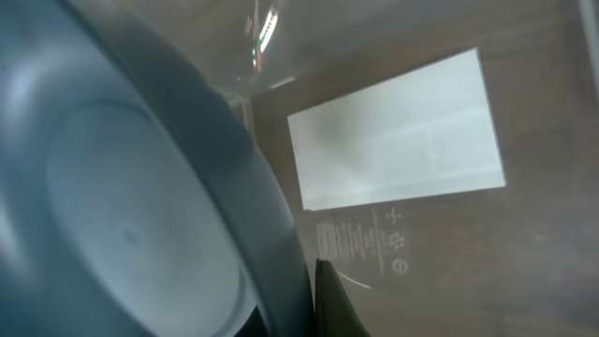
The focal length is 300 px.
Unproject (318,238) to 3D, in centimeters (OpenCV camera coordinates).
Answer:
(1.6, 5.0, 21.6)

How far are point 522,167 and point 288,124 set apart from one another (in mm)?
145

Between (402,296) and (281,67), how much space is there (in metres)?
0.177

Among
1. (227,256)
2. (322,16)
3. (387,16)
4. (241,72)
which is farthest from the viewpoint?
(241,72)

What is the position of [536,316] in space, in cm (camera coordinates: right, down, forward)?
(11.6, 7.2, 14.5)

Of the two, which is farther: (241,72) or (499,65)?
(241,72)

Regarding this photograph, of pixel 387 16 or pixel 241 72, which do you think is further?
pixel 241 72

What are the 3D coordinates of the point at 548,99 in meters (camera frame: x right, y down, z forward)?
(0.117, -0.031, 0.139)

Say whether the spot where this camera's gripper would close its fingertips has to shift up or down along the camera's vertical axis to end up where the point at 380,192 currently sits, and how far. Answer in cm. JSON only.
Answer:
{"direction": "up", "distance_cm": 1.9}

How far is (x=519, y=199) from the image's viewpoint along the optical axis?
0.147m

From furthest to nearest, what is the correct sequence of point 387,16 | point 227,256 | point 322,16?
point 322,16, point 387,16, point 227,256

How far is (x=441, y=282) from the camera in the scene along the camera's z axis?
0.170 meters

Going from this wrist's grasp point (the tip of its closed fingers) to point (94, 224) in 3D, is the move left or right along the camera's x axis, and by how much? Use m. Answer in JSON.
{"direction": "left", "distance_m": 0.089}

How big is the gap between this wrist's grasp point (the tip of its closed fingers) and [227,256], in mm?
31

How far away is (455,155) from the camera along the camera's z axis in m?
0.163

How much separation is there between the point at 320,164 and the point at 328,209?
0.032m

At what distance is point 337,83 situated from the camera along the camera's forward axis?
0.663 feet

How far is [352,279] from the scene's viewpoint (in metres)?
0.202

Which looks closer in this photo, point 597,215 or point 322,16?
point 597,215

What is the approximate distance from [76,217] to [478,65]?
0.207 m

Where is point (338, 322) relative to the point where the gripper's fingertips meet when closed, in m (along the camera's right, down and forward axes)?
(0.009, -0.004, -0.034)

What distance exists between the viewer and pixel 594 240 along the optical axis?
0.132 metres

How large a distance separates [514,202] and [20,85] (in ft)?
0.727

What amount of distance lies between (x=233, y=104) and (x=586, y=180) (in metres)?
0.231

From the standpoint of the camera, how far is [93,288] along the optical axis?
14.5 centimetres

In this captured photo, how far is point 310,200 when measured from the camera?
8.63 inches

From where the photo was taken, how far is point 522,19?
0.143 metres
